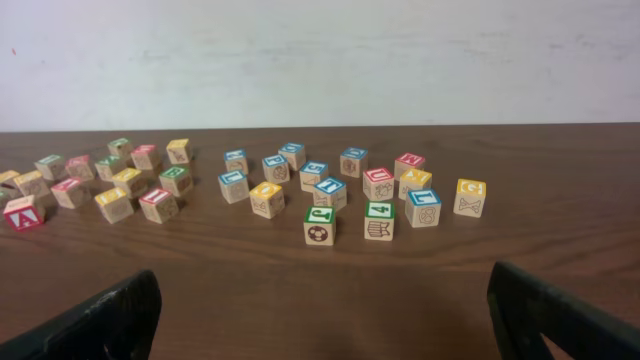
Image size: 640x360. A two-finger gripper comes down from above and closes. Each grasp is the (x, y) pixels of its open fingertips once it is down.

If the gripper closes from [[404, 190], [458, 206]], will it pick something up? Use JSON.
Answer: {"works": false, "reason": "misses"}

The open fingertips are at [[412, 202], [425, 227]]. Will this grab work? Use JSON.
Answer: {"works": true}

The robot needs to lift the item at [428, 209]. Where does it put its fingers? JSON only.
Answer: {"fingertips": [[398, 216], [444, 211]]}

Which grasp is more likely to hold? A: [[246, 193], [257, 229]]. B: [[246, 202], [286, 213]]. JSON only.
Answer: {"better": "B", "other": "slips"}

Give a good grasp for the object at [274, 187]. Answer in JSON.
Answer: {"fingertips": [[237, 210], [299, 200]]}

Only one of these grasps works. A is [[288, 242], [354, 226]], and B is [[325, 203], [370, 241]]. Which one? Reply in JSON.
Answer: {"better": "A", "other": "slips"}

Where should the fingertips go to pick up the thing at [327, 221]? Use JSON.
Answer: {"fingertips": [[298, 229], [345, 233]]}

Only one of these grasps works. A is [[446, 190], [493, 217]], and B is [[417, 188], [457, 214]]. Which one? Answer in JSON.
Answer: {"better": "A", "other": "slips"}

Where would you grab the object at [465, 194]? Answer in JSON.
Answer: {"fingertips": [[445, 199], [492, 208]]}

